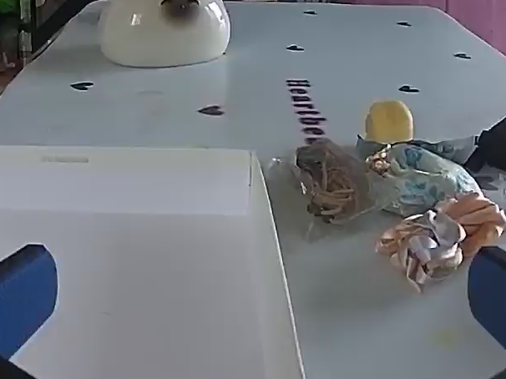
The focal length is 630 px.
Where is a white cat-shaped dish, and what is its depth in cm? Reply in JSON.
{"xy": [164, 22], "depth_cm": 78.2}
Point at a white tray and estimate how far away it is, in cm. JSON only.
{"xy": [173, 312], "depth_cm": 33.9}
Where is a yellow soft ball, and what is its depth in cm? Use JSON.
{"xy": [387, 120], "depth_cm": 55.1}
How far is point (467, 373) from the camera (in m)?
0.30
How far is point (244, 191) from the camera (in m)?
0.44
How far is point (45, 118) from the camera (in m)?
0.62
